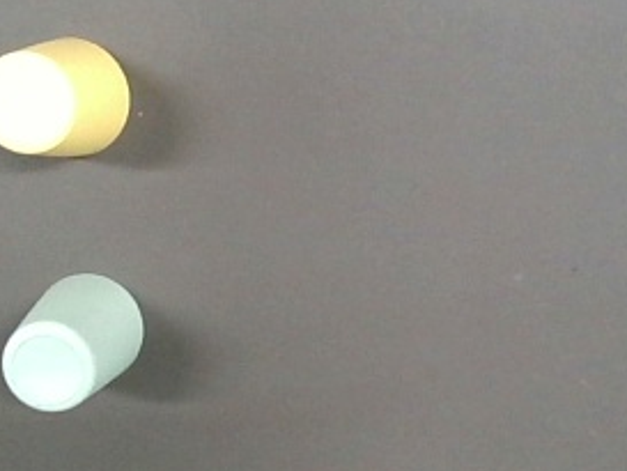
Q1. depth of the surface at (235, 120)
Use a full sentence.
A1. From the viewpoint of this photo, the surface at (235, 120) is 57.4 cm away.

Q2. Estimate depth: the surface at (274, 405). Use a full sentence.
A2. From the viewpoint of this photo, the surface at (274, 405) is 61.2 cm away.

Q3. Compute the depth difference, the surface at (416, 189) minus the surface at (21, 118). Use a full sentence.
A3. The depth gap between the surface at (21, 118) and the farther surface at (416, 189) is 8.7 cm.

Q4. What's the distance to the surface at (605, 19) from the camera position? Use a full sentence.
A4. The surface at (605, 19) sits 55.3 cm from the camera.

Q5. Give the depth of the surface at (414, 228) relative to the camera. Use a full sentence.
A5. In camera coordinates, the surface at (414, 228) has a depth of 58.4 cm.

